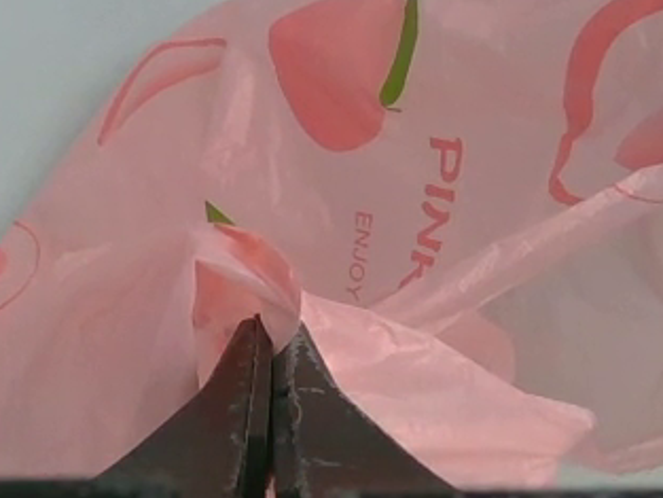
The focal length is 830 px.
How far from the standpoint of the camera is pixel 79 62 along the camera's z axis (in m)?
0.460

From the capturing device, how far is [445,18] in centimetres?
29.4

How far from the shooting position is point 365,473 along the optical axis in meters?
0.083

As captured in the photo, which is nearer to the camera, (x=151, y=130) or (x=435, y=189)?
(x=435, y=189)

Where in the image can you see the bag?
(528, 215)

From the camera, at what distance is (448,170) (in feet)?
0.957

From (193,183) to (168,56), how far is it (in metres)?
0.089

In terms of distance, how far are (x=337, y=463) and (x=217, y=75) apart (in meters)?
0.299

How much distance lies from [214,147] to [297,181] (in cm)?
4.1

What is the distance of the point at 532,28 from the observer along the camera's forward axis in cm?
27.1

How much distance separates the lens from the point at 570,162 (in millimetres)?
254

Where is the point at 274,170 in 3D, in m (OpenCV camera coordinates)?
(-0.024, -0.033, 0.343)

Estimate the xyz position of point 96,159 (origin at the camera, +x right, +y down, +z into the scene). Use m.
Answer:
(-0.112, -0.042, 0.388)

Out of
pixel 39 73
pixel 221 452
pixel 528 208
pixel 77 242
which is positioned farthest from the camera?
pixel 39 73

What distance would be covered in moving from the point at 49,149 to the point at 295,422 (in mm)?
376

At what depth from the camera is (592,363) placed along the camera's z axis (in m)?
0.294

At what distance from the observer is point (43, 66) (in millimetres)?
455

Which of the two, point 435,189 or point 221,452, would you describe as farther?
point 435,189
